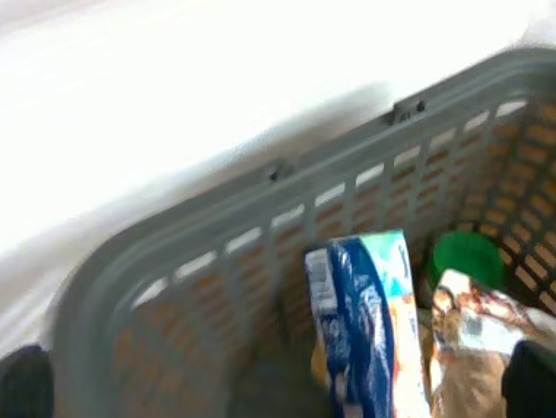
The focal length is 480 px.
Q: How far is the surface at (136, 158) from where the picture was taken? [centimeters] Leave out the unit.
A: 39
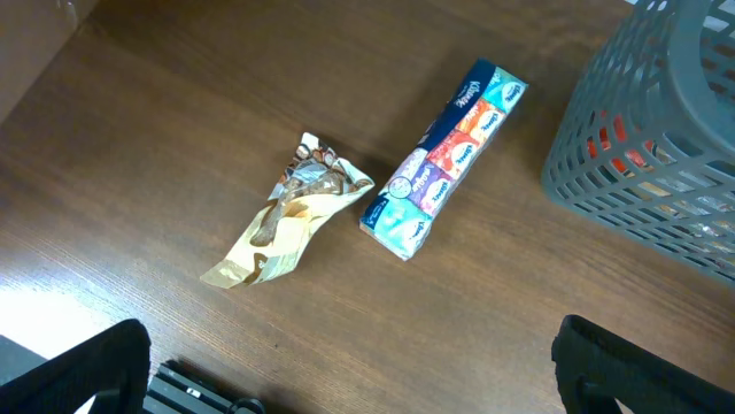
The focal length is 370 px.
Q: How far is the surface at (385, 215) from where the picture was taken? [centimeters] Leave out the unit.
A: 42
